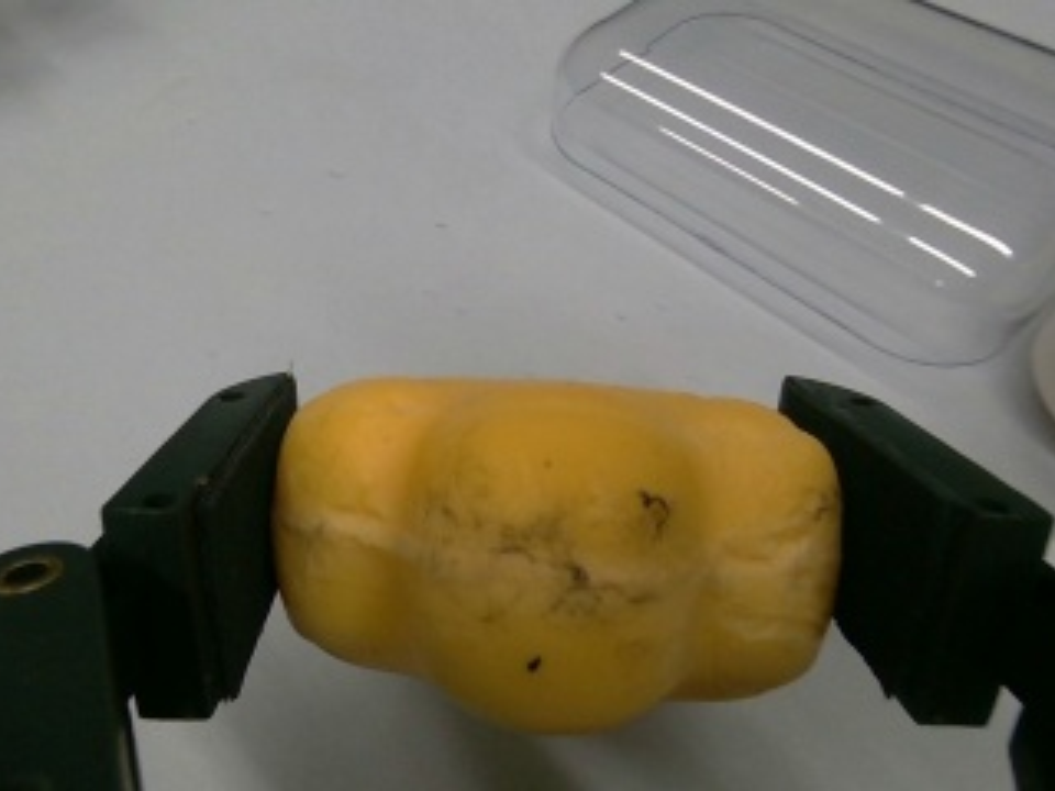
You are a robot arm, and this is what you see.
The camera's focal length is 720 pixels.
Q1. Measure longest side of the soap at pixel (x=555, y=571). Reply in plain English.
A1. End to end, the soap at pixel (x=555, y=571) spans about 6.1 centimetres.

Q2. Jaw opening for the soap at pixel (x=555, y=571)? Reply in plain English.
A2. The span of the soap at pixel (x=555, y=571) from edge to edge is 3.2 centimetres.

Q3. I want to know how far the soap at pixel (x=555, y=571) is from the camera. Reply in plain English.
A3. From the viewpoint of this photo, the soap at pixel (x=555, y=571) is 6.2 centimetres away.

